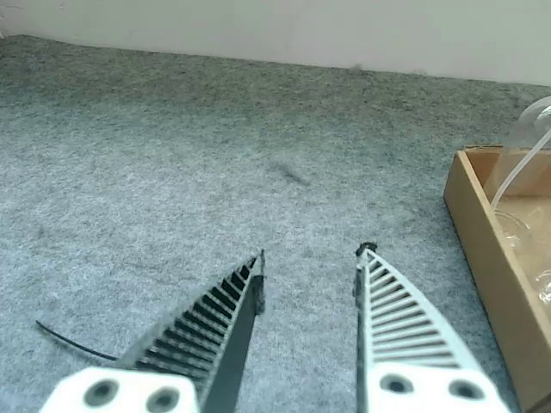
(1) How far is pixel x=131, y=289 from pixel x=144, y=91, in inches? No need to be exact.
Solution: About 9 in, straight-line.
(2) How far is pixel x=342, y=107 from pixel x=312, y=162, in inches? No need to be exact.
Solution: About 3 in, straight-line.
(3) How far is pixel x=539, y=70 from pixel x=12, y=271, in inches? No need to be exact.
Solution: About 19 in, straight-line.
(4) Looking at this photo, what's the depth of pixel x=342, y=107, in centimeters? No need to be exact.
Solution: The camera is 37 cm from pixel x=342, y=107.
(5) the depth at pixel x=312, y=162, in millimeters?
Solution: Depth: 314 mm.
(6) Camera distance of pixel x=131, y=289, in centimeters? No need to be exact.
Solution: Pixel x=131, y=289 sits about 23 cm away.
